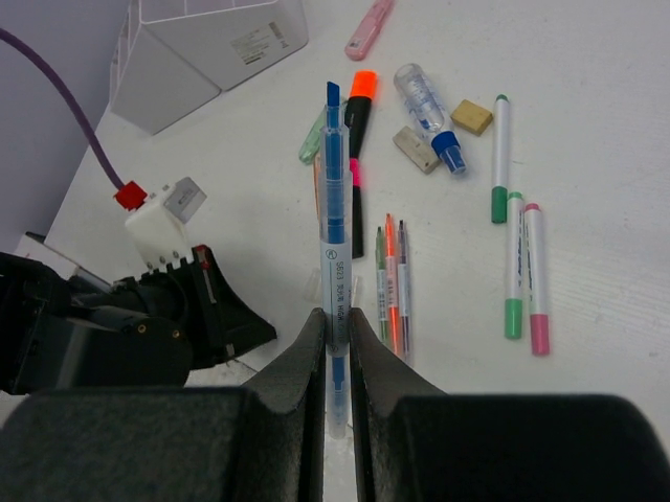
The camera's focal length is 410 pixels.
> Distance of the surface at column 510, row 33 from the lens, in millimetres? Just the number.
397
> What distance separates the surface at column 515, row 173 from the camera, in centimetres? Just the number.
36.0
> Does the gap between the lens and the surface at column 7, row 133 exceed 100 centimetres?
no
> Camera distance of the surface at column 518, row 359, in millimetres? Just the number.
321
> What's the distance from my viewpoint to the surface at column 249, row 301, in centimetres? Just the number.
45.8
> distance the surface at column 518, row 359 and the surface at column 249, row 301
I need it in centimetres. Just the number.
27.9
